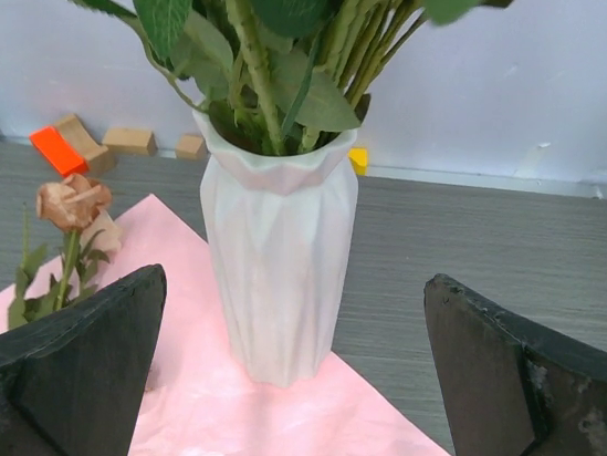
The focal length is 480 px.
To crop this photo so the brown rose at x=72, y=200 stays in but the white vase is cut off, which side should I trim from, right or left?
right
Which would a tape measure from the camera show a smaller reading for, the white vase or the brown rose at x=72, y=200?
the white vase
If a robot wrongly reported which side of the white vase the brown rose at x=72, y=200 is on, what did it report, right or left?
right
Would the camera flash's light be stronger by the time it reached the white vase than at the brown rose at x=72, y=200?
yes
